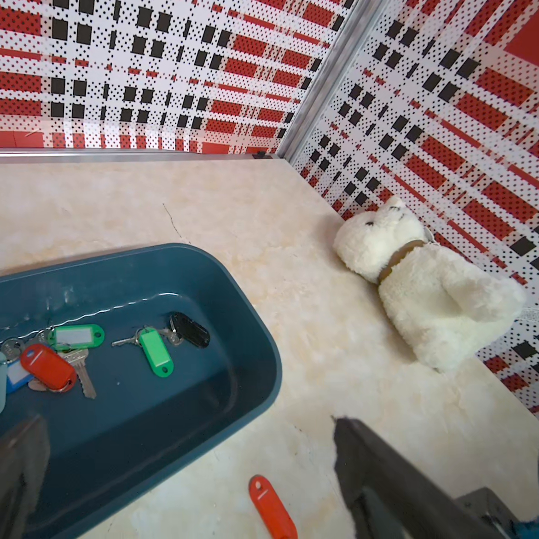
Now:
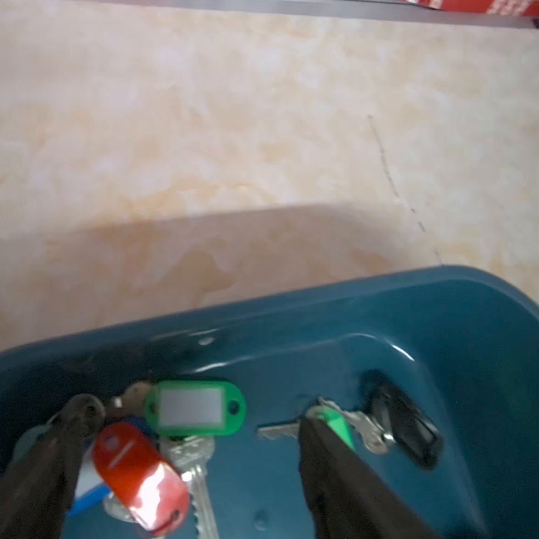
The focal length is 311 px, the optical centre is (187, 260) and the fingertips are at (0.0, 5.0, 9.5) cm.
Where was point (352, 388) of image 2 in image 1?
[161, 319]
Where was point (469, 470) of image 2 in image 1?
[222, 343]
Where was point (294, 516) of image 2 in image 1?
[135, 377]
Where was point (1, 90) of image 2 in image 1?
out of view
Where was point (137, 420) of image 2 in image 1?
[44, 345]
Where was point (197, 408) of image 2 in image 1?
[78, 336]
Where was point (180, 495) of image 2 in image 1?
[70, 373]
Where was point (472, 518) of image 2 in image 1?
[227, 364]
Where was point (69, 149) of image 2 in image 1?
out of view
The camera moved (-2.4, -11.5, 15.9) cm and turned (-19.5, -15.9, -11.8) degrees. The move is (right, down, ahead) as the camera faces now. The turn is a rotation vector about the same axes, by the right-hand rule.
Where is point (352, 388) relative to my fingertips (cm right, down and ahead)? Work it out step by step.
Match in image 1: (161, 319)
Lens distortion: small
Without the rotation = (161, 319) rotated by (19.5, 15.9, 11.8) degrees = (248, 215)
Shift in y = 215 - 388 = -173 px
Pixels from centre = 215 - 260 = -45 px
Depth = (focal length · move down - pixels from centre · move ahead) / shift = (311 · (-11.5) - (-45) · 15.9) / (-173) = (-3576.5 - (-715.5)) / (-173) = -2861 / (-173) = 16.5 cm
Right of the camera ≈ 8.7 cm
Down from the camera ≈ 6.4 cm
From the fingertips = (right, down, depth) - fingertips = (8.7, 6.4, 16.5) - (0.0, 5.0, 9.5) = (8.7, 1.4, 7.0) cm
Between the fingers? no
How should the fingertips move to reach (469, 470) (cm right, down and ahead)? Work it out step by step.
Match in image 1: (222, 343)
Lens distortion: small
Without the rotation = (222, 343) rotated by (19.5, 15.9, 11.8) degrees = (304, 252)
Shift in y = 252 - 470 = -218 px
Pixels from centre = 252 - 260 = -8 px
Depth = (focal length · move down - pixels from centre · move ahead) / shift = (311 · (-11.5) - (-8) · 15.9) / (-218) = (-3576.5 - (-127.2)) / (-218) = -3449.3 / (-218) = 15.8 cm
Right of the camera ≈ 14.3 cm
Down from the camera ≈ 10.0 cm
From the fingertips = (right, down, depth) - fingertips = (14.3, 10.0, 15.8) - (0.0, 5.0, 9.5) = (14.3, 5.0, 6.3) cm
Between the fingers? no
